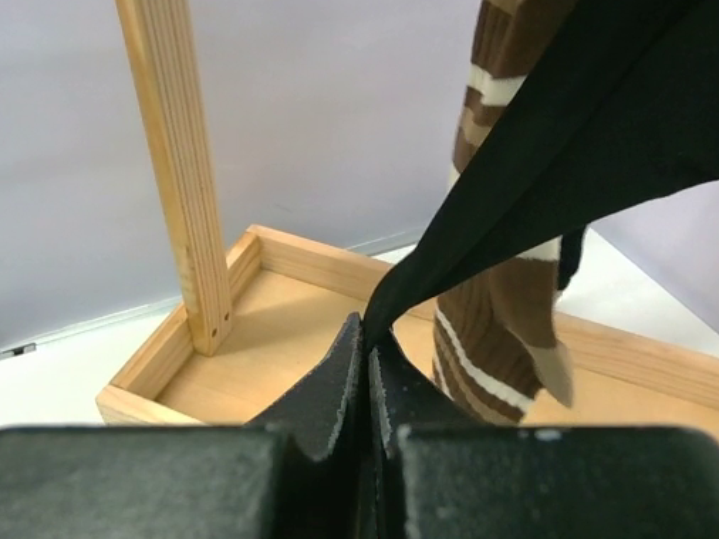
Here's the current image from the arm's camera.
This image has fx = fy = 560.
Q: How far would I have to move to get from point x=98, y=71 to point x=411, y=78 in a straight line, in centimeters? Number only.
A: 30.7
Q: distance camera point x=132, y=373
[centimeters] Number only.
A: 43.9
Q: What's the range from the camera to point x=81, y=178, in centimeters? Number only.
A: 50.3
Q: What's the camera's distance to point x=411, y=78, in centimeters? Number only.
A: 59.2
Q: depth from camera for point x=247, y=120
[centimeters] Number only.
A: 53.9
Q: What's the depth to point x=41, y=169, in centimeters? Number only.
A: 48.3
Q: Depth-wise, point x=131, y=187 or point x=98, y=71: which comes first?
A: point x=98, y=71
